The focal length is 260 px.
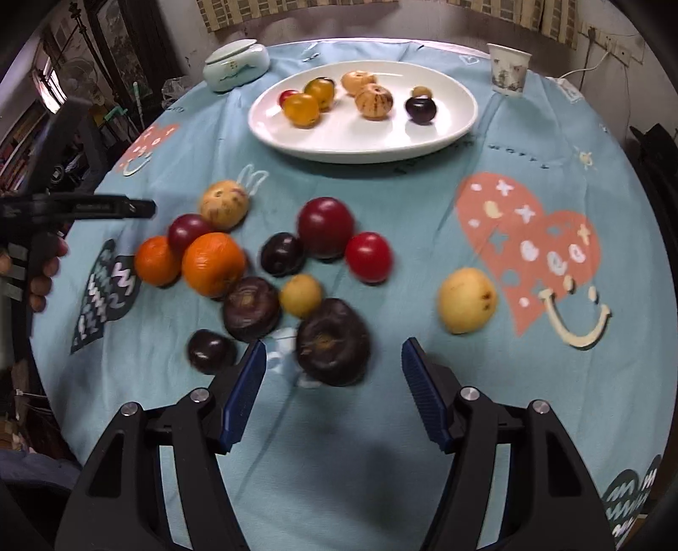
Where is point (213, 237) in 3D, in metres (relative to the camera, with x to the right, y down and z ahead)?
(-0.082, -0.027, 0.160)

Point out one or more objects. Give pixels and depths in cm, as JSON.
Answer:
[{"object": "plate", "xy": [339, 140], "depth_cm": 23.3}, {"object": "yellow pear", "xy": [466, 300], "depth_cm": 12.3}, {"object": "dark fruit", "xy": [333, 341], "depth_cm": 13.7}]

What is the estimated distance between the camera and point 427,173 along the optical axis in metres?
0.20

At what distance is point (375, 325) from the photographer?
0.518 ft

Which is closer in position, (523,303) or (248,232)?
(523,303)

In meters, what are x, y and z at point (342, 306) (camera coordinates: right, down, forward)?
(0.003, 0.017, 0.145)

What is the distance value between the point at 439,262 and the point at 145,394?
24.7 cm

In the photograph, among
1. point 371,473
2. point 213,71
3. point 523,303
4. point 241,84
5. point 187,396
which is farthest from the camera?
point 241,84

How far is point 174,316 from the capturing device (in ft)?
0.59

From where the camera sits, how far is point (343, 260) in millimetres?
180

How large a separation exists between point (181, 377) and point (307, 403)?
0.318 feet

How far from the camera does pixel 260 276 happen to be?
7.20 inches

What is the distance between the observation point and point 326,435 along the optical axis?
0.432 feet

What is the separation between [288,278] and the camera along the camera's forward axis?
17.8cm

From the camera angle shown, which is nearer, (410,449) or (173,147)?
(410,449)

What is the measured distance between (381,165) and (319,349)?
165 millimetres

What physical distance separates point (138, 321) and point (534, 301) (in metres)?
0.32

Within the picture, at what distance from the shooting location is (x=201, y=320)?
0.571ft
